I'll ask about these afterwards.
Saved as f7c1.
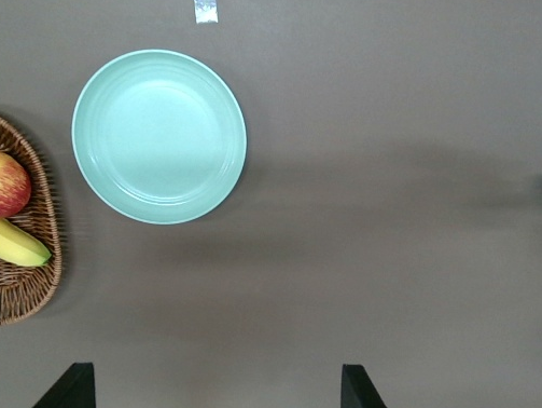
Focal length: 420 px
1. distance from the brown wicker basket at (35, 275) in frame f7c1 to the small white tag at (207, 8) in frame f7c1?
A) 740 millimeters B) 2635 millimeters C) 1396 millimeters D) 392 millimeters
D
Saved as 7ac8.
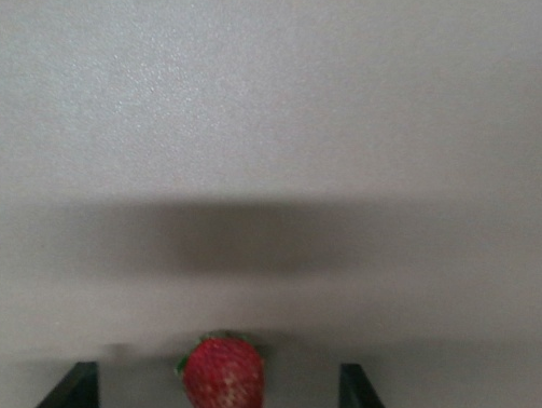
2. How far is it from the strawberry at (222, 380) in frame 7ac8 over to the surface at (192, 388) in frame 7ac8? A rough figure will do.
13 millimeters
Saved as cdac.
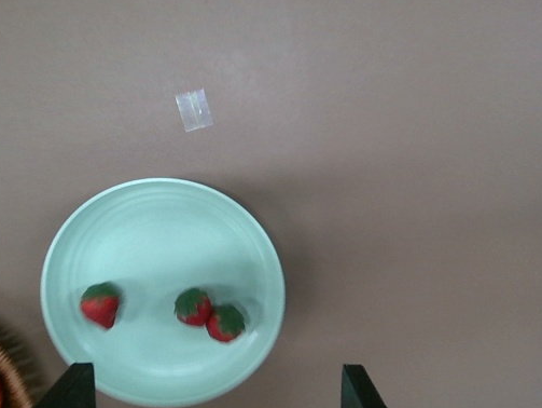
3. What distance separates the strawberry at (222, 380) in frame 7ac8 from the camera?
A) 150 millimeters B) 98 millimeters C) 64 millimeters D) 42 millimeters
A
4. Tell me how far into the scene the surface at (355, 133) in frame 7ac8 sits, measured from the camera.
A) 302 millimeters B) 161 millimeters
B
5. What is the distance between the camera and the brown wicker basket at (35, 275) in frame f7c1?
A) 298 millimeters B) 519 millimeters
B
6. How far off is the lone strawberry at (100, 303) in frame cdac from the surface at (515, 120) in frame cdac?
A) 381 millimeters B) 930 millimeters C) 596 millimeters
A
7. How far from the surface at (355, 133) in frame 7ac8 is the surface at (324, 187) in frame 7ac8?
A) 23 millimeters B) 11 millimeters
A
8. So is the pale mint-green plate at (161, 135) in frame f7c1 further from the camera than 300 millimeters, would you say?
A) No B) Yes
B
